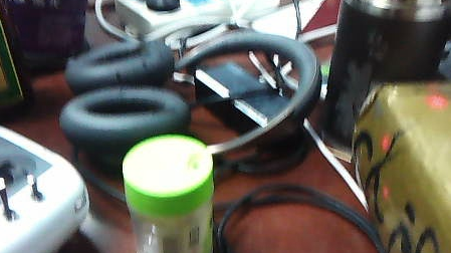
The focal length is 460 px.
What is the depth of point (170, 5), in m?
0.576
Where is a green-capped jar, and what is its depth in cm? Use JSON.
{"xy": [166, 168], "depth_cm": 25.6}
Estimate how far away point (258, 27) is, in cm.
60.1
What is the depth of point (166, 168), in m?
0.256
